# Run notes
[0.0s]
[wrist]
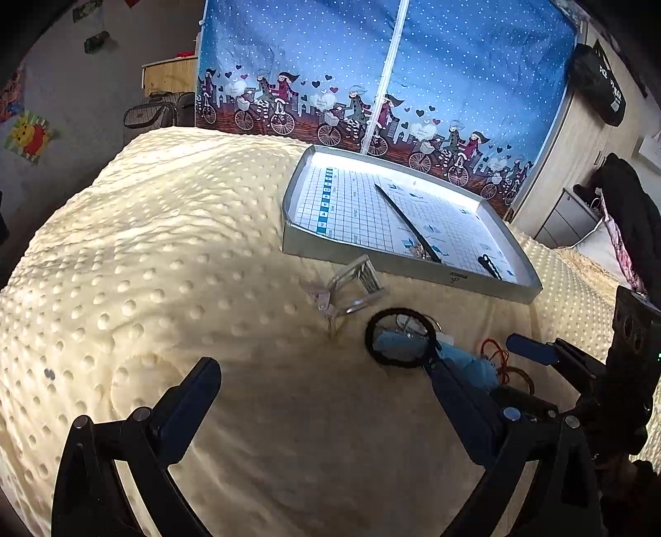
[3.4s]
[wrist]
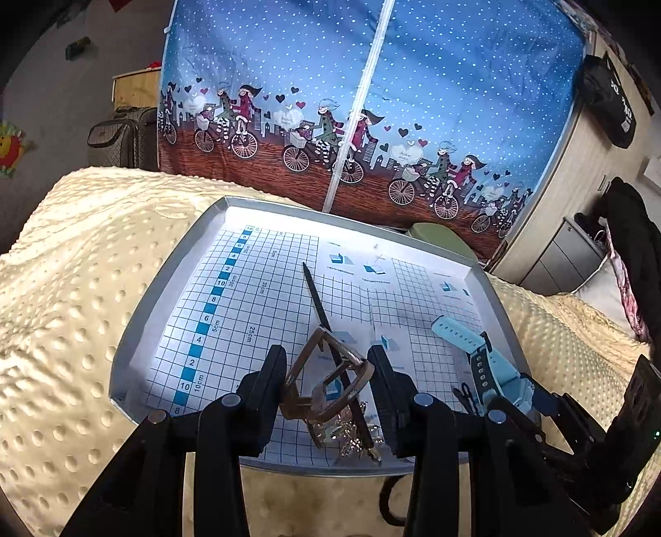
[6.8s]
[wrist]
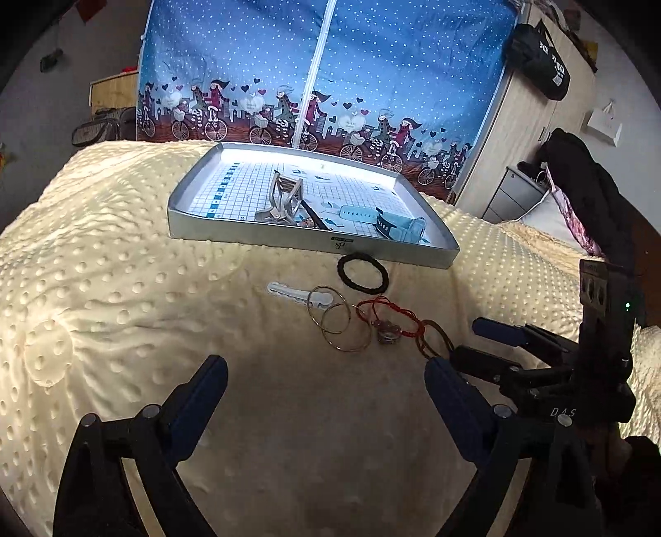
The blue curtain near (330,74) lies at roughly 68 centimetres from the camera.
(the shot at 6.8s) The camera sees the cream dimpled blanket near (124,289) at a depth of 15 centimetres.
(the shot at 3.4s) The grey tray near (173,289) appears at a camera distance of 19 centimetres.
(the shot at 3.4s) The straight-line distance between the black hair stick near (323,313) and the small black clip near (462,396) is 15 centimetres.
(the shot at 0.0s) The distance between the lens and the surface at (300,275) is 22 centimetres.
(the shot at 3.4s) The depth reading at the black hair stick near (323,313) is 22 centimetres.
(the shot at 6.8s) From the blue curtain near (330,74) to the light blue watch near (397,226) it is 78 centimetres.
